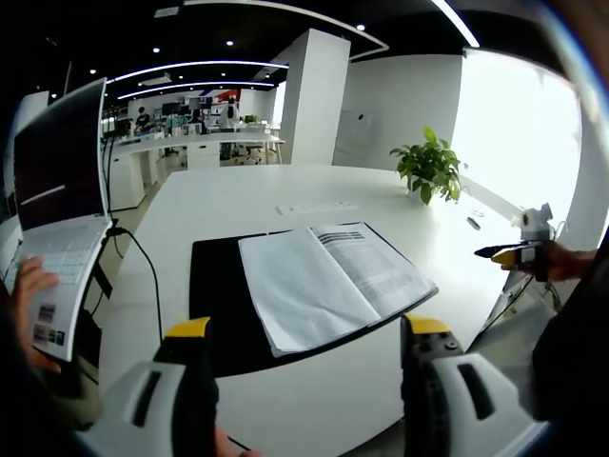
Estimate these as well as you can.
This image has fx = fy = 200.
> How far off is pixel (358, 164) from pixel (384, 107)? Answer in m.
1.17 metres
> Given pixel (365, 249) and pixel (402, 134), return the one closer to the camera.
pixel (365, 249)
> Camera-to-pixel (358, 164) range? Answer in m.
3.43 metres
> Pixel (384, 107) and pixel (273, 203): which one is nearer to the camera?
pixel (273, 203)
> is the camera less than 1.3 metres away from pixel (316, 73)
no
